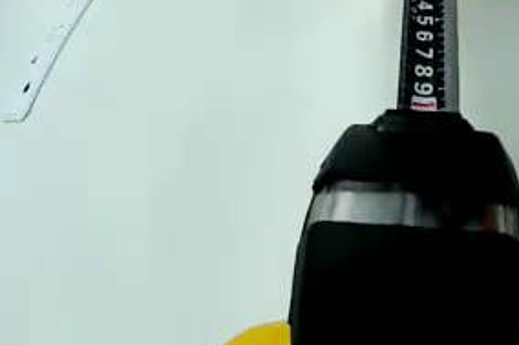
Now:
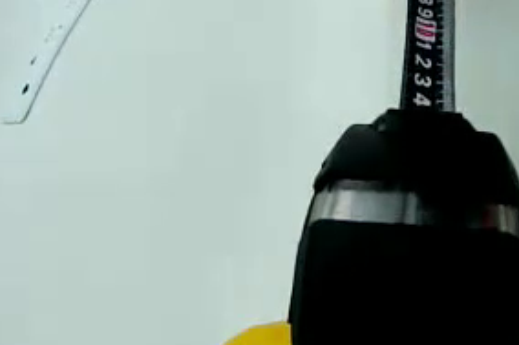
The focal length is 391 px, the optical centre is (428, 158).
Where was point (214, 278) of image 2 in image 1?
[215, 279]
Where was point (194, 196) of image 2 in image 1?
[195, 197]
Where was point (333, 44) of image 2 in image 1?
[334, 48]
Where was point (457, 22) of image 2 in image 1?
[457, 27]
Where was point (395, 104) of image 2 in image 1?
[396, 108]
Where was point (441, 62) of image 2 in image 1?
[441, 67]
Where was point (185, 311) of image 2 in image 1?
[185, 311]
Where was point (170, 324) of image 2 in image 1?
[171, 324]
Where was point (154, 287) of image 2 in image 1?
[154, 287]
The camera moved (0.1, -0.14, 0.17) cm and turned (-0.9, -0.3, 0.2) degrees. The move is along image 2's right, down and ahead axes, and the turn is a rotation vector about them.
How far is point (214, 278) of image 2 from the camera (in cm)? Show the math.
In image 1: (215, 279)
Lens distortion: too large to triangulate
Depth by eye ≈ 14.0 cm
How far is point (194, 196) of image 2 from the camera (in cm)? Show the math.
In image 1: (195, 197)
Lens distortion: too large to triangulate
Depth by eye ≈ 15.6 cm
